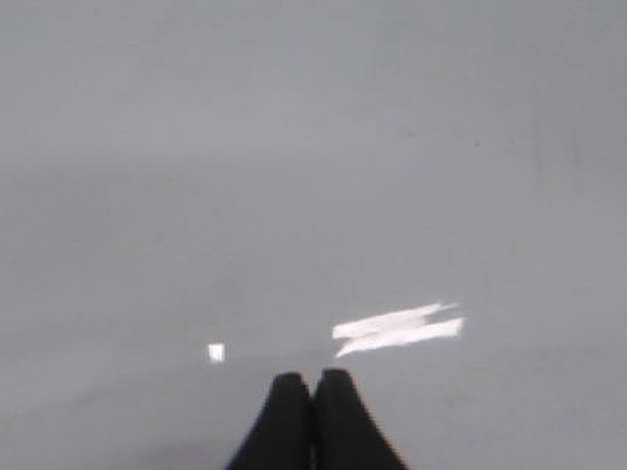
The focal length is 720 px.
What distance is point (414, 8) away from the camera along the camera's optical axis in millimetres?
162

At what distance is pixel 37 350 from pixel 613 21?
15.0 cm

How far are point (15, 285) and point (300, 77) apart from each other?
0.08 meters

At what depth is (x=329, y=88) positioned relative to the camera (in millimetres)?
162

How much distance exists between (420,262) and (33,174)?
90 millimetres

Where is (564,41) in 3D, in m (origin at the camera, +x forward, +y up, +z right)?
(0.163, 0.044, 0.057)

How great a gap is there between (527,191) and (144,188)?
0.284ft

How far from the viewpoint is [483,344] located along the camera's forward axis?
0.16m

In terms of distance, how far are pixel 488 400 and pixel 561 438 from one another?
0.74 inches

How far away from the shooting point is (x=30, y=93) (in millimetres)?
161

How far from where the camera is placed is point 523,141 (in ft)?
0.54

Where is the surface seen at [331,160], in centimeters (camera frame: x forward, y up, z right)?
(16.3, 1.7, 0.4)

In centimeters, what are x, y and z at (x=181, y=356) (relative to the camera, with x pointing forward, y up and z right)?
(16.5, -2.8, -3.0)

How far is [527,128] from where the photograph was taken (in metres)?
0.16

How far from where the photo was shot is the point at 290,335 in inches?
6.47

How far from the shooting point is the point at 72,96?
0.529 ft

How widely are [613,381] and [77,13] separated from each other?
0.480 ft

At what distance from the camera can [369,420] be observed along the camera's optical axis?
0.10 meters
